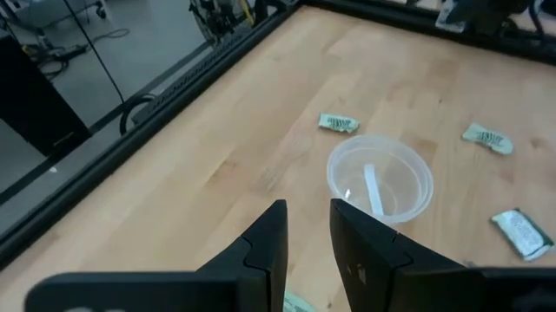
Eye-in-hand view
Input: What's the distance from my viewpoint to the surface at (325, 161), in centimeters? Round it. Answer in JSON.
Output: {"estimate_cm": 36}
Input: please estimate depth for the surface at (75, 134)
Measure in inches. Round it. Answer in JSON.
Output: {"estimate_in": 61}
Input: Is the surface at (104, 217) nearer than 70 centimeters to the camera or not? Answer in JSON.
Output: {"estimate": true}
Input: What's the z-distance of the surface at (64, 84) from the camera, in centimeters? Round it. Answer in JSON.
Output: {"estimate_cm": 191}
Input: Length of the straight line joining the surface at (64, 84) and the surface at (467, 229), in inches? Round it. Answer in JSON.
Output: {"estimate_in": 95}
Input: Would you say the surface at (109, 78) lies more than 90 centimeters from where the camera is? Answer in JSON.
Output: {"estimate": true}
